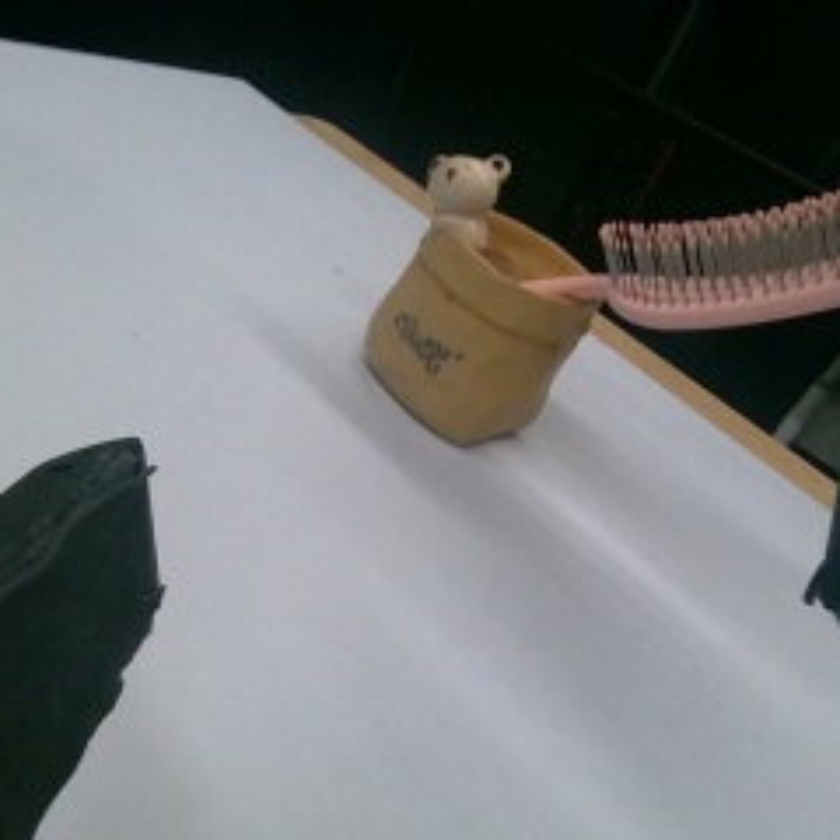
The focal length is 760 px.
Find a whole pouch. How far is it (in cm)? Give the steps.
Position in the image: (470, 344)
Endpoints: (404, 271), (580, 341)
Apparent size = sqrt((580 - 404)^2 + (341 - 271)^2) = 189 px
True size ≈ 7.7 cm
Depth = focal length * true size / apparent size = 760 * 7.7 / 189 = 31.0 cm
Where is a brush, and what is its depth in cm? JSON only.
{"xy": [806, 246], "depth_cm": 22.3}
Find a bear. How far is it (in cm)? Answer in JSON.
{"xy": [463, 190], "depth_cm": 29.3}
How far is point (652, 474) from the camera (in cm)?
37.1
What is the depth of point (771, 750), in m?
0.248
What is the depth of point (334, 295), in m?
0.393
